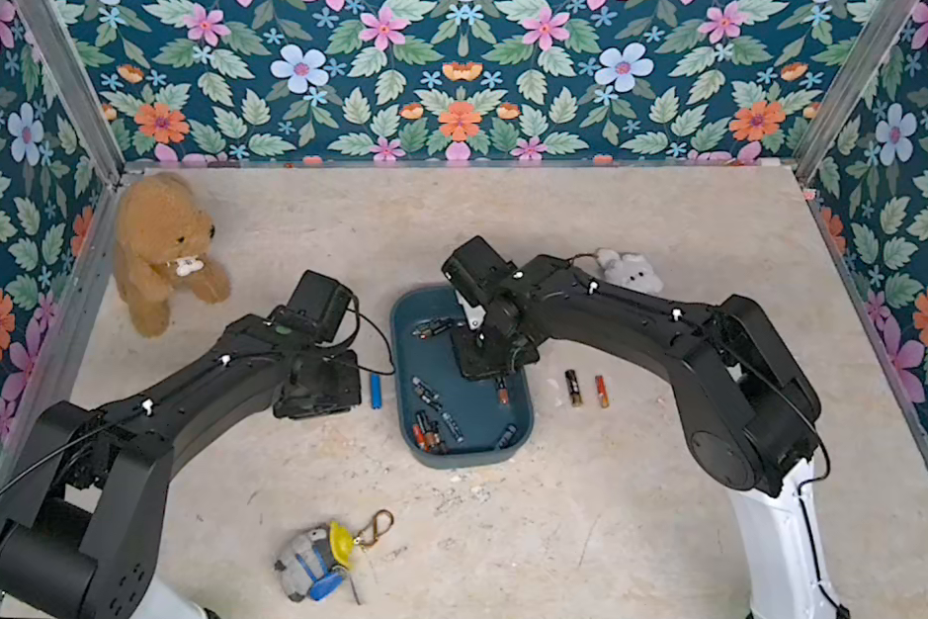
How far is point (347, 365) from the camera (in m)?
0.839
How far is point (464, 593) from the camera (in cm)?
81.5
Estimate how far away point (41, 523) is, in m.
0.467
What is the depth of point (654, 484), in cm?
88.9
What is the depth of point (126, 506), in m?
0.448
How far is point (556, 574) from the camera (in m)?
0.824
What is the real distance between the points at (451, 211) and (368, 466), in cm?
43.6
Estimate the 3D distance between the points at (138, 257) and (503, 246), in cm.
53.0
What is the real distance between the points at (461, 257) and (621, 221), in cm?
43.7
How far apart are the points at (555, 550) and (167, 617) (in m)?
0.445
